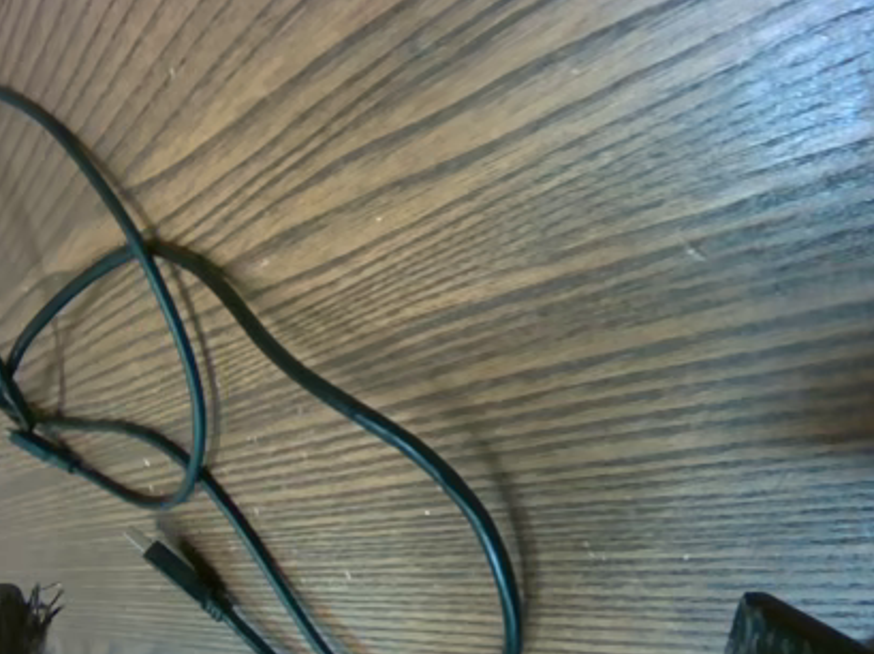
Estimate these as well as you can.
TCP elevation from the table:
6.3 centimeters.
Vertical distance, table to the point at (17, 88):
0.0 centimeters.
